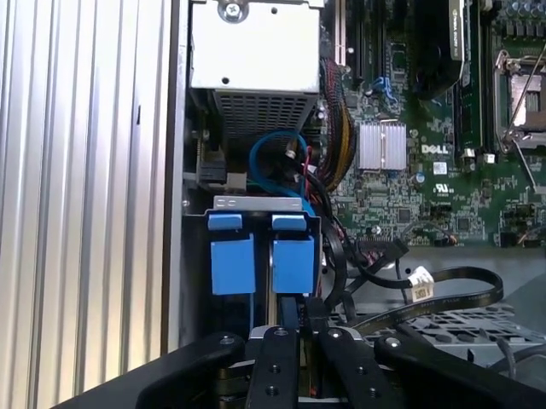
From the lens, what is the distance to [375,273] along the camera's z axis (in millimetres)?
292

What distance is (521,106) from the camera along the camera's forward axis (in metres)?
0.323

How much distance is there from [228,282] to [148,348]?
0.645ft

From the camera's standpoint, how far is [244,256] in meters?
0.167

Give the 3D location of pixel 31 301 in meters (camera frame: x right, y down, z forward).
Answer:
(-0.220, 0.085, 0.302)

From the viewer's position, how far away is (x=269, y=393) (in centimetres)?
8.2

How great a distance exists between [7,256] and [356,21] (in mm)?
387

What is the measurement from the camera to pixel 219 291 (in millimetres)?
165

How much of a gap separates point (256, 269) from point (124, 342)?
8.21 inches

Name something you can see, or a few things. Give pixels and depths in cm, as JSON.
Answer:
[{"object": "motherboard", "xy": [426, 169], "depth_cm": 31.5}, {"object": "bare-metal drive cage", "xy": [257, 204], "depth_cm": 16.9}, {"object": "ribbed metal heatsink", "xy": [381, 144], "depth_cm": 30.7}]

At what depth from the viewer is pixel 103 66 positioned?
32.1 centimetres

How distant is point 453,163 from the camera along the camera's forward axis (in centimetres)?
31.7

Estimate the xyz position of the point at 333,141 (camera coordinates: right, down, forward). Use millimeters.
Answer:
(43, -47, 241)

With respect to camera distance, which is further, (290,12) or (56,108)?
(56,108)

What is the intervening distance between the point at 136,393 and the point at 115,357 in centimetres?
26.9

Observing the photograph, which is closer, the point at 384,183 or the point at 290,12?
the point at 290,12

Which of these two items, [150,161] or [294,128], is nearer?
[294,128]

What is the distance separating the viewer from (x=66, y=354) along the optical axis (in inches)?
11.96
